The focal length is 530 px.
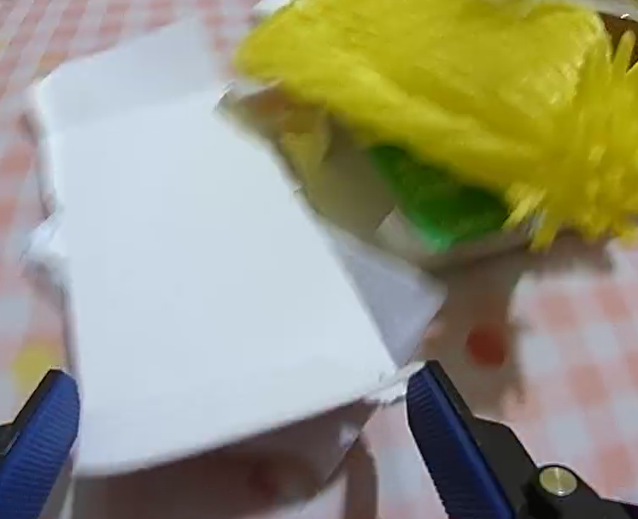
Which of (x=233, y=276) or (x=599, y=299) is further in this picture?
(x=599, y=299)

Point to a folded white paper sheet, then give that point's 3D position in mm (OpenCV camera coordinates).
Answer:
(193,284), at (-36, 7, 150)

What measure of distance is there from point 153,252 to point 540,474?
4.96 inches

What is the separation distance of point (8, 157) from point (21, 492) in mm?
168

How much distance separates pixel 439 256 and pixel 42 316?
0.421ft

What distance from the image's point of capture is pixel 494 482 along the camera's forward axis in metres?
0.076

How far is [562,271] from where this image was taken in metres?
0.191

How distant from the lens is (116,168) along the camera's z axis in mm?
182

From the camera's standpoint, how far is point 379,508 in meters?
0.130

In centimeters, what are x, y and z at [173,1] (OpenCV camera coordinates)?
(-8.9, -16.5, 29.8)

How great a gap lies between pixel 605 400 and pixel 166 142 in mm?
186

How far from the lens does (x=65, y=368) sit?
141mm

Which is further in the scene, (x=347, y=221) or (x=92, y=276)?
(x=347, y=221)

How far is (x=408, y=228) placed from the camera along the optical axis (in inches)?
6.28

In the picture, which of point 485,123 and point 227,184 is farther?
point 227,184

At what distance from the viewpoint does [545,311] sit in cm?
17.8

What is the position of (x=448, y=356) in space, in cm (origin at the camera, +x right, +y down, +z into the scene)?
(4.2, 3.1, 16.2)

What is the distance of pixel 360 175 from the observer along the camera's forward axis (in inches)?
7.30
